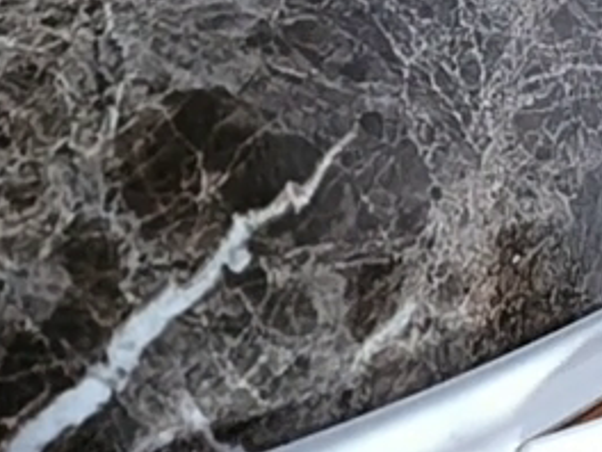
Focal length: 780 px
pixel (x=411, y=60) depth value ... 166 mm
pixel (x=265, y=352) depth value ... 134 mm
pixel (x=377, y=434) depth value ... 125 mm
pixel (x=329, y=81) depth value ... 151 mm
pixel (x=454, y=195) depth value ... 167 mm
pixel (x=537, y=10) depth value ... 198 mm
